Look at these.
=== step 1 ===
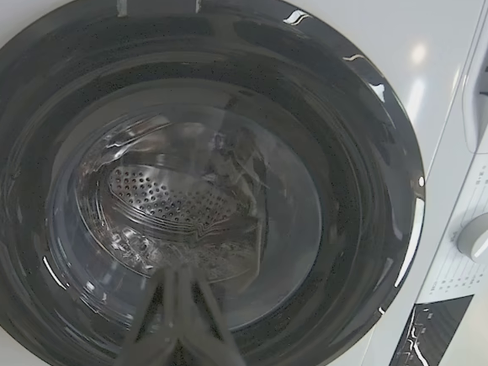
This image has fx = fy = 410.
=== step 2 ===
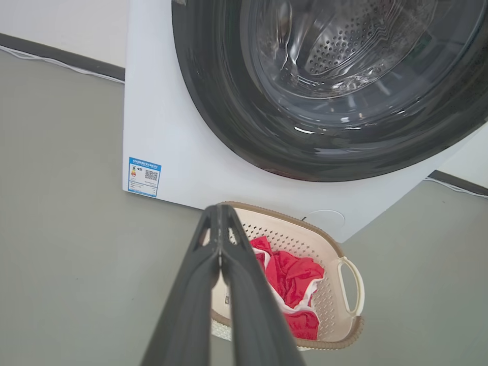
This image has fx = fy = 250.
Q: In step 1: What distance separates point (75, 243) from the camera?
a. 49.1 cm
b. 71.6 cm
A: a
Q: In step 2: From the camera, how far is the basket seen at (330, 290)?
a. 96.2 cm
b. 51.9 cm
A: b
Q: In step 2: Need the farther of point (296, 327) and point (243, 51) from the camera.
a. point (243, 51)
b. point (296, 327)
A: b
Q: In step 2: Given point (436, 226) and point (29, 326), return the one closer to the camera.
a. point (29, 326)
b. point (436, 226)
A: a
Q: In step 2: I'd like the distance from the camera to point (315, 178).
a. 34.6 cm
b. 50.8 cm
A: b
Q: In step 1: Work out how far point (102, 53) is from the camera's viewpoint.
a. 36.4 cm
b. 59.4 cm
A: a
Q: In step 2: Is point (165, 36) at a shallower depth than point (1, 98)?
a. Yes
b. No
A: a
